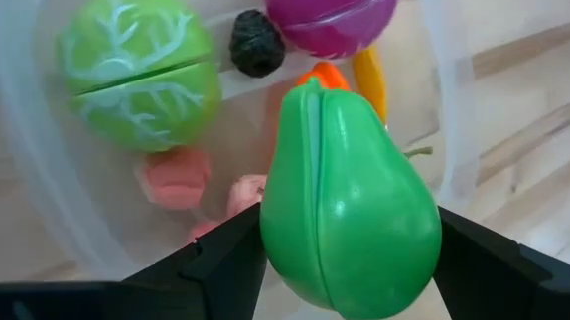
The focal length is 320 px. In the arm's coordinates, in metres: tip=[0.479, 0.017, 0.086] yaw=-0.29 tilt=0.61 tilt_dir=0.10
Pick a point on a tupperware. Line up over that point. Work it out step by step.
Tupperware: pixel (37, 177)
Spot straight below the gripper: (263, 182)
Gap right in the picture ≈ -0.091 m
Gap up in the picture ≈ 0.012 m
Picture right, in the arm's axes = (cos(yaw), sin(yaw)) = (cos(-0.29), sin(-0.29)) = (0.958, -0.286)
Picture up, in the arm's axes = (-sin(yaw), cos(yaw)) = (0.286, 0.958)
Move = gap right · picture right + gap up · picture up = -0.091 · (0.958, -0.286) + 0.012 · (0.286, 0.958) = (-0.084, 0.038) m
Goal = tip + move = (0.479, 0.017) + (-0.084, 0.038) = (0.395, 0.055) m
Length of the move = √((-0.084)² + 0.038²) = 0.092 m
Lined up before moving (within 0.02 m)? 0.092 ≥ 0.02, so no
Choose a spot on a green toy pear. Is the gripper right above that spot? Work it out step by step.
Green toy pear: pixel (344, 203)
Spot straight below the gripper: (263, 182)
Gap right in the picture ≈ -0.020 m, ignoring height (the point only appears right of the landing spot because of the viewpoint)
Gap up in the picture ≈ 0.014 m, ignoring height (the point only appears below the landing spot because of the viewpoint)
Picture right, in the arm's axes = (cos(yaw), sin(yaw)) = (cos(-0.29), sin(-0.29)) = (0.958, -0.286)
Picture up, in the arm's axes = (-sin(yaw), cos(yaw)) = (0.286, 0.958)
Move = gap right · picture right + gap up · picture up = -0.020 · (0.958, -0.286) + 0.014 · (0.286, 0.958) = (-0.015, 0.019) m
Goal = tip + move = (0.479, 0.017) + (-0.015, 0.019) = (0.464, 0.036) m
Length of the move = √((-0.015)² + 0.019²) = 0.024 m
Lined up (within 0.02 m)? 0.024 ≥ 0.02, so no
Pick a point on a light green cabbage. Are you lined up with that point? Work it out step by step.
Light green cabbage: pixel (140, 68)
Spot straight below the gripper: (263, 182)
Gap right in the picture ≈ -0.056 m
Gap up in the picture ≈ 0.049 m
Picture right, in the arm's axes = (cos(yaw), sin(yaw)) = (cos(-0.29), sin(-0.29)) = (0.958, -0.286)
Picture up, in the arm's axes = (-sin(yaw), cos(yaw)) = (0.286, 0.958)
Move = gap right · picture right + gap up · picture up = -0.056 · (0.958, -0.286) + 0.049 · (0.286, 0.958) = (-0.040, 0.063) m
Goal = tip + move = (0.479, 0.017) + (-0.040, 0.063) = (0.439, 0.080) m
Length of the move = √((-0.040)² + 0.063²) = 0.075 m
Lined up (within 0.02 m)? 0.075 ≥ 0.02, so no
